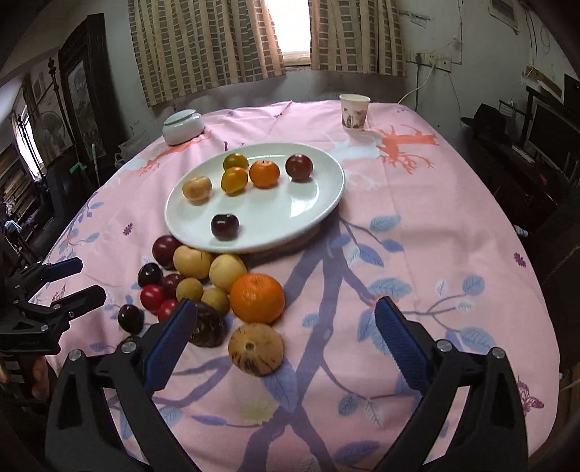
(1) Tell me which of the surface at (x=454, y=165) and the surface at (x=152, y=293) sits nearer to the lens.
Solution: the surface at (x=152, y=293)
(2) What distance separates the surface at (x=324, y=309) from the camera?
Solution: ~19.2 cm
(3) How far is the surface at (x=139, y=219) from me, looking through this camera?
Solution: ~33.3 cm
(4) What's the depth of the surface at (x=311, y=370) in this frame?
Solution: ~15.5 cm
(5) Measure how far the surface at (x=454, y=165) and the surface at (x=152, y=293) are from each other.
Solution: ~50.6 cm
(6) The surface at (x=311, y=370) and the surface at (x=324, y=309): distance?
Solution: ~5.7 cm
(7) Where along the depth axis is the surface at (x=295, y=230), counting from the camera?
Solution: ~21.7 cm
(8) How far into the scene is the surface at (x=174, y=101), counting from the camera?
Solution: ~113.8 cm
